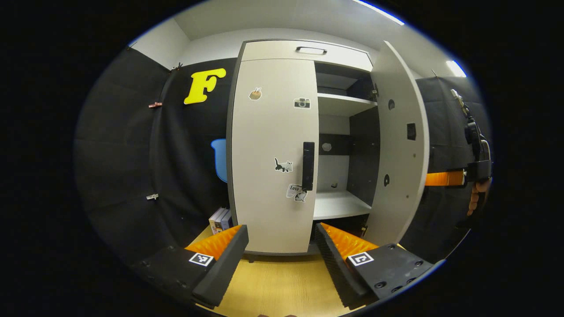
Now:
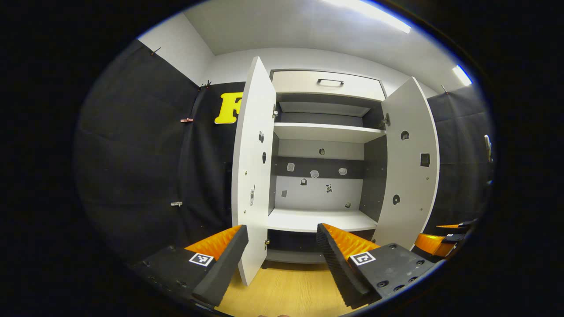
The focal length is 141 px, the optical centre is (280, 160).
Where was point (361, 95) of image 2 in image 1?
[347, 64]
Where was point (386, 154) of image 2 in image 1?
[378, 128]
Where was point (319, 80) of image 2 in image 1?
[298, 48]
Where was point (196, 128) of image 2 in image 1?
[166, 112]
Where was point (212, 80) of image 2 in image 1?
[184, 62]
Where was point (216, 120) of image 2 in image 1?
[185, 101]
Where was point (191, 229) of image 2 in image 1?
[174, 222]
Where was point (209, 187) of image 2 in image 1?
[183, 175]
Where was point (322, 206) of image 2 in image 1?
hidden
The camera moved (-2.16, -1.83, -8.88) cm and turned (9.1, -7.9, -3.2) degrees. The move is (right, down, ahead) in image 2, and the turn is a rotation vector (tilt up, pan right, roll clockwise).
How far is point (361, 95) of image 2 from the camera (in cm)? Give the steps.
Match in image 1: (347, 64)
Lens distortion: too large to triangulate
Depth by eye ≈ 48.2 cm
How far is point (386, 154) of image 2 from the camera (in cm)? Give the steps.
Match in image 1: (378, 128)
Lens distortion: too large to triangulate
Depth by eye ≈ 47.1 cm
